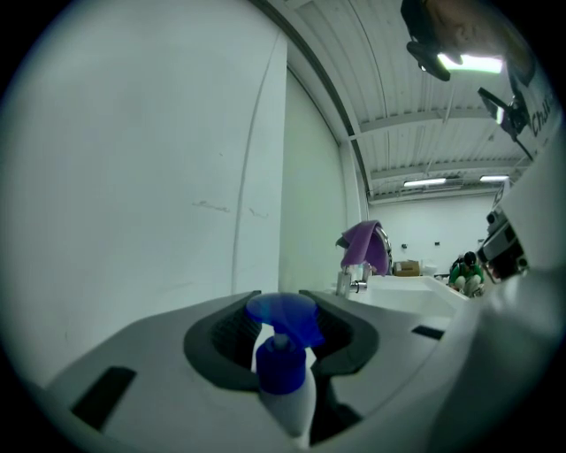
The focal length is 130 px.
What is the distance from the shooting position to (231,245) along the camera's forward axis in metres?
0.170

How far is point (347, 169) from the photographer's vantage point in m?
1.668

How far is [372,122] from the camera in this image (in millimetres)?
1482

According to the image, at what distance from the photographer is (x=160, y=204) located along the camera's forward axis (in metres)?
0.107

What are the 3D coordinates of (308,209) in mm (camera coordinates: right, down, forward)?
(161, -105, 773)

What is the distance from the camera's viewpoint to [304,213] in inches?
28.82

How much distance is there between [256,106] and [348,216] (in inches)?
65.12

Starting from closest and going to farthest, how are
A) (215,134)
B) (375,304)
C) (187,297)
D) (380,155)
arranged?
(187,297)
(215,134)
(375,304)
(380,155)

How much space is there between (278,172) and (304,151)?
68.4 centimetres

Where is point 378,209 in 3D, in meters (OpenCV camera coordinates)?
(3.138, -0.574, 3.744)

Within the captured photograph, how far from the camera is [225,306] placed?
73 millimetres

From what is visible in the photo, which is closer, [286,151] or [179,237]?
[179,237]

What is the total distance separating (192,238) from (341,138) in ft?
7.391

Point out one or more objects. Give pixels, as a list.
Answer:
- spray bottle (285, 377)

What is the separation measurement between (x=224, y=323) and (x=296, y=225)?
613mm

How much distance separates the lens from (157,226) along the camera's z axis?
0.342ft

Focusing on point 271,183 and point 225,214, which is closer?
point 225,214

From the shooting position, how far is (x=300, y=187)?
0.716m
